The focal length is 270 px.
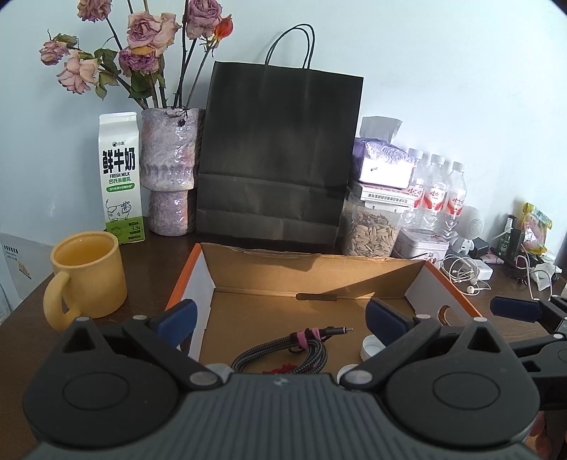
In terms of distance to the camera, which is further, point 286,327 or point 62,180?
point 62,180

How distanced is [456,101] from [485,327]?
61.7 cm

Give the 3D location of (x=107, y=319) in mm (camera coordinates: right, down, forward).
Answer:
(-210, 101, 258)

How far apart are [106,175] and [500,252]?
95.3 centimetres

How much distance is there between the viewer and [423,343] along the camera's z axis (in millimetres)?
73

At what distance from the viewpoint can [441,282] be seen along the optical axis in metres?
0.31

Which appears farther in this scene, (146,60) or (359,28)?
(359,28)

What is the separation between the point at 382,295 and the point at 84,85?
56.9cm

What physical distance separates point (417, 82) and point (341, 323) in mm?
512

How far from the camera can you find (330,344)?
0.929ft

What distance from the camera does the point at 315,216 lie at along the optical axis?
45.6cm

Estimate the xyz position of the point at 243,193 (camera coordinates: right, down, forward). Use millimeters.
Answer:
(-65, -73, 448)

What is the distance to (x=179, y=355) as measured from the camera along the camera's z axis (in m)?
0.07

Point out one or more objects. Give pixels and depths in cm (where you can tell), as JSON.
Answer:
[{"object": "vase", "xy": [168, 170], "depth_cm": 41.4}, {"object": "bundled cable", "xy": [301, 349]}, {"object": "open cardboard box", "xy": [311, 279], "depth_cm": 34.9}, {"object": "yellow mug", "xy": [88, 271], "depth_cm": 22.8}, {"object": "milk carton", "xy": [122, 177], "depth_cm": 37.8}, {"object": "black paper bag", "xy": [279, 156], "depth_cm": 42.5}]

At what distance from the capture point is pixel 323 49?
430 mm

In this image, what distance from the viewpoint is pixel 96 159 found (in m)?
0.51

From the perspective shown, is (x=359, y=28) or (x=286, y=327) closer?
(x=286, y=327)

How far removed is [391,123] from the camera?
0.39 meters
